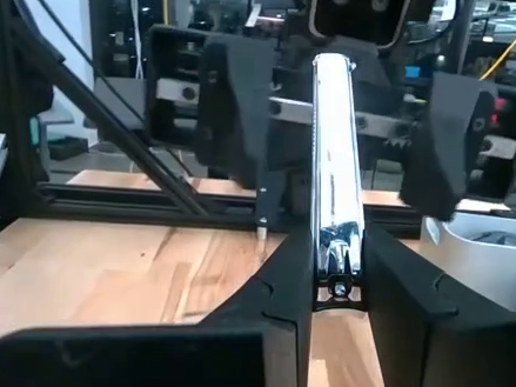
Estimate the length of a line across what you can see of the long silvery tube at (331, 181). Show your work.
Actual size ~ 1.3 cm
Opposite edges: (312, 181), (360, 181)
Size in pixels = 360 - 312 = 48 px
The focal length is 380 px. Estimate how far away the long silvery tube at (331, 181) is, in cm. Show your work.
Depth = focal length * actual size / size in pixels = 380 * 1.3 / 48 = 10.3 cm
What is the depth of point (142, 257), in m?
0.429
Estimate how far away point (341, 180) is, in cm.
10.3
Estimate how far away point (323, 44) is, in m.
0.196
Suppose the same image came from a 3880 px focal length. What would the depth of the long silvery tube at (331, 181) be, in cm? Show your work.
Depth = focal length * actual size / size in pixels = 3880 * 1.3 / 48 = 105.1 cm
